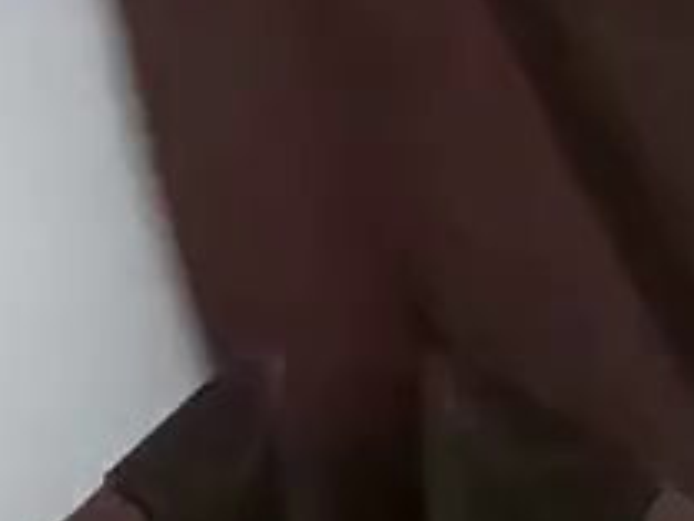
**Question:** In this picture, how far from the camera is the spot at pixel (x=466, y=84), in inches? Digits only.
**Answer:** 6.9

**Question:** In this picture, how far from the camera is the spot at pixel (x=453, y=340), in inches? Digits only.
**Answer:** 6.2

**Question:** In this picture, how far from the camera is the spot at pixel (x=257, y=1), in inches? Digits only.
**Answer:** 7.2

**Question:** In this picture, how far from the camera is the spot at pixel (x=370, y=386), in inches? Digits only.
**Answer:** 6.2

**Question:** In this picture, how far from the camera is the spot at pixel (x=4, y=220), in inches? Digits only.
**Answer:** 7.2

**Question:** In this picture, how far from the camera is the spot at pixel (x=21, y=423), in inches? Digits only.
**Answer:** 6.6

